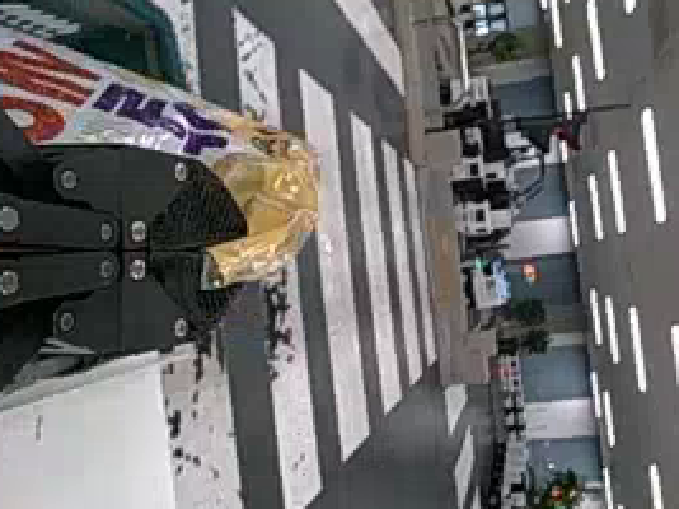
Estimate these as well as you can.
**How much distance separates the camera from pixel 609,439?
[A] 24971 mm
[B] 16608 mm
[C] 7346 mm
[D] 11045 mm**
D

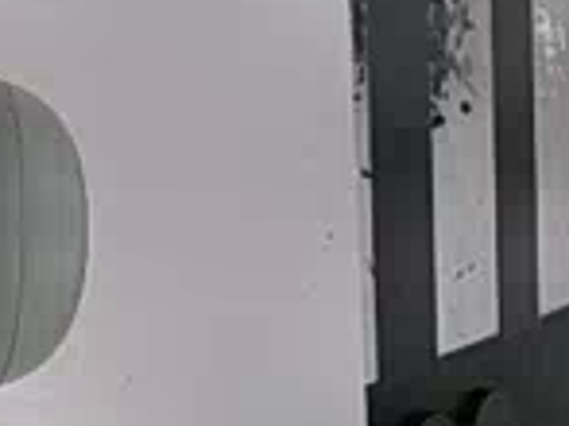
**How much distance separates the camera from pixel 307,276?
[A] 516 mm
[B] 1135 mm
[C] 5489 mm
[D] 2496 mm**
A

